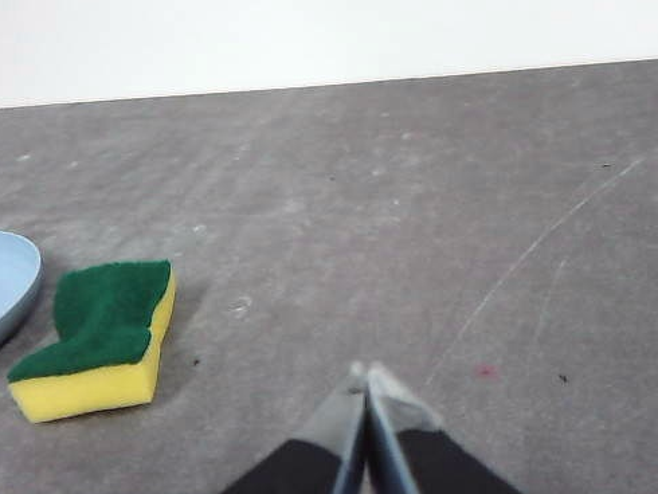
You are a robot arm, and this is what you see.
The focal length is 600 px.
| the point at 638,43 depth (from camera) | 0.689 metres. |
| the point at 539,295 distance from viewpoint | 0.346 metres. |
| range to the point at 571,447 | 0.253 metres. |
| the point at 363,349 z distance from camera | 0.330 metres. |
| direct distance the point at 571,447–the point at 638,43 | 0.597 metres. |
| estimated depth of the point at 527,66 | 0.729 metres. |
